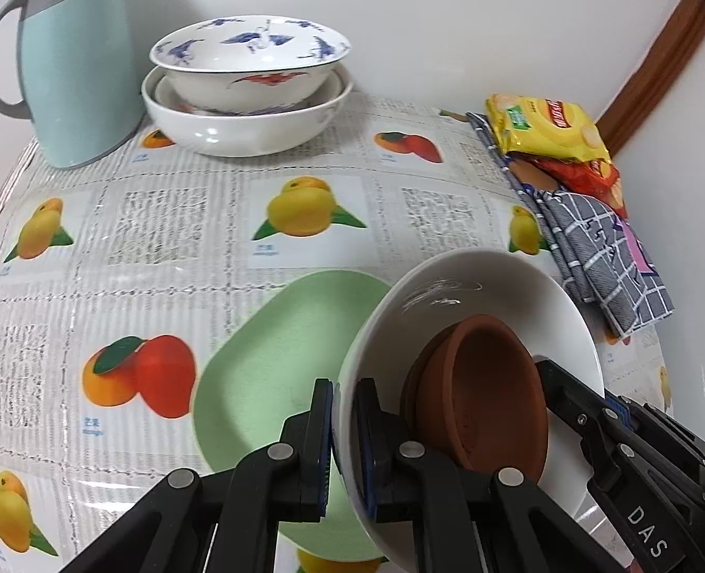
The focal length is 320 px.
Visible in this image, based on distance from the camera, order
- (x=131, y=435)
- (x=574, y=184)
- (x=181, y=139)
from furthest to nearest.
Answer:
(x=574, y=184) > (x=181, y=139) > (x=131, y=435)

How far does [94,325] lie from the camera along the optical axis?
0.547ft

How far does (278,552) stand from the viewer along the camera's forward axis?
0.443 feet

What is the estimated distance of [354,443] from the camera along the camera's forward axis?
81 mm

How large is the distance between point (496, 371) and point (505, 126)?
36.7cm

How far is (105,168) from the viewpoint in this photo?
0.228m

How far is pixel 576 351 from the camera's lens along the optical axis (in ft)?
0.394

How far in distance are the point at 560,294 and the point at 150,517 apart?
15.9 centimetres

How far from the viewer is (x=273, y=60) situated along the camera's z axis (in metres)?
0.287

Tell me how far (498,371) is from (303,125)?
0.218 meters

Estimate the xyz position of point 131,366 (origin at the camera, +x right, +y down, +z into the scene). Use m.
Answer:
(-0.140, 0.049, 0.164)

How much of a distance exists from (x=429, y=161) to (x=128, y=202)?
12.12 inches

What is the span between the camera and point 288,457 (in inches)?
2.87

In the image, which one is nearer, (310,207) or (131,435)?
(131,435)

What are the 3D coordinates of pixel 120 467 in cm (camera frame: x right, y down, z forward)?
(-14.0, 10.7, 13.3)

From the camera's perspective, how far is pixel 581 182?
38.4 cm

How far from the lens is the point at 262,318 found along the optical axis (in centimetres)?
17.2

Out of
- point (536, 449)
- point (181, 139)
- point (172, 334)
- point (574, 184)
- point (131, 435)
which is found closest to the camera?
point (536, 449)

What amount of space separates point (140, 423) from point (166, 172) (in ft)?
0.690

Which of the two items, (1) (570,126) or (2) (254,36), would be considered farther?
(1) (570,126)

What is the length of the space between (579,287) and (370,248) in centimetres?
24.1

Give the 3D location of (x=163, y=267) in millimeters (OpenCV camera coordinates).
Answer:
(-134, -15, 200)

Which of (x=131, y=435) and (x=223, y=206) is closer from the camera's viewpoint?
(x=131, y=435)
